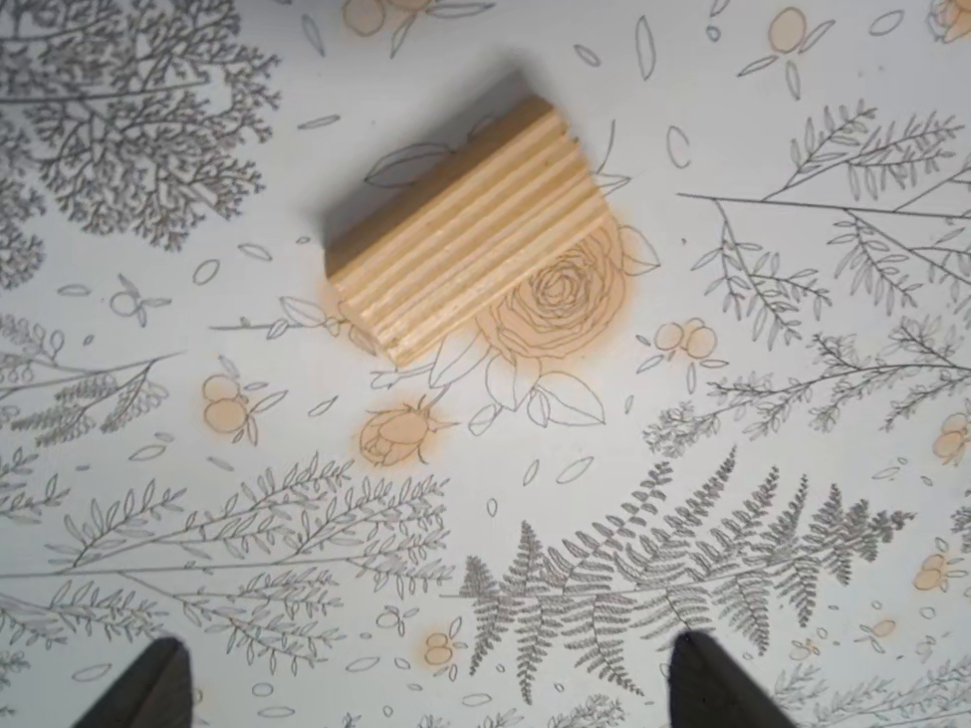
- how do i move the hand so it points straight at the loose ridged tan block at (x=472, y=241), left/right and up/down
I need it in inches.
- Right: 0.5 inches, then up: 1.1 inches
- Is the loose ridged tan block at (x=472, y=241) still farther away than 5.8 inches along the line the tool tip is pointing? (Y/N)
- N
